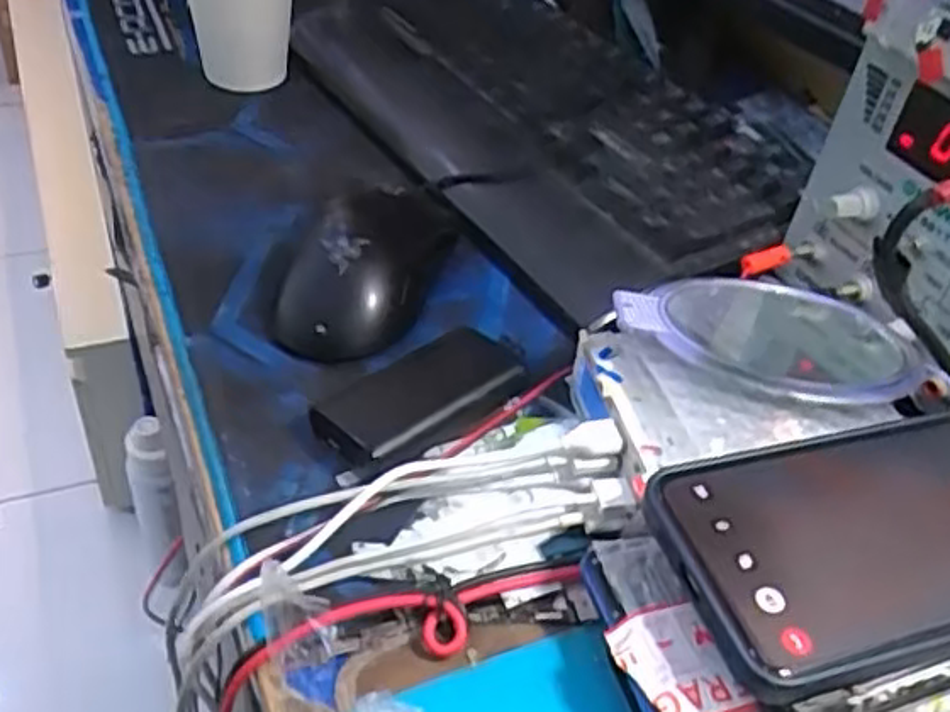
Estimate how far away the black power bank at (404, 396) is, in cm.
39.4
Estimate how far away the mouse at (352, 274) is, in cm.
46.2
